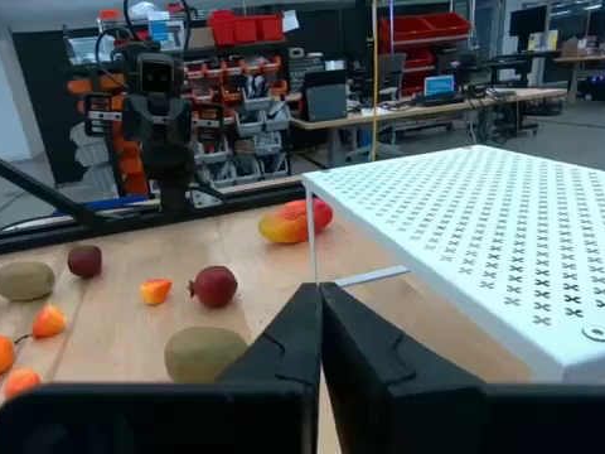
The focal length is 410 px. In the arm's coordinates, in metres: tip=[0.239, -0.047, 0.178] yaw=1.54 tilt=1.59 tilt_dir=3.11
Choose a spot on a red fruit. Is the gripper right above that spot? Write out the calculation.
Red fruit: pixel (214, 285)
Going straight down, the gripper lands at: (331, 448)
Gap right in the image ~ -0.098 m
Gap up in the image ~ 0.308 m
Image right, in the arm's axes = (cos(yaw), sin(yaw)) = (cos(1.54), sin(1.54)) = (0.031, 1.000)
Image up, in the arm's axes = (-sin(yaw), cos(yaw)) = (-1.000, 0.031)
Move = gap right * image right + gap up * image up = -0.098 * (0.031, 1.000) + 0.308 * (-1.000, 0.031) = (-0.311, -0.088) m
Goal = tip + move = (0.239, -0.047) + (-0.311, -0.088) = (-0.072, -0.135) m
Distance to move = sqrt((-0.311)**2 + (-0.088)**2) = 0.323 m
Lined up (within 0.02 m)? 0.323 >= 0.02, so no
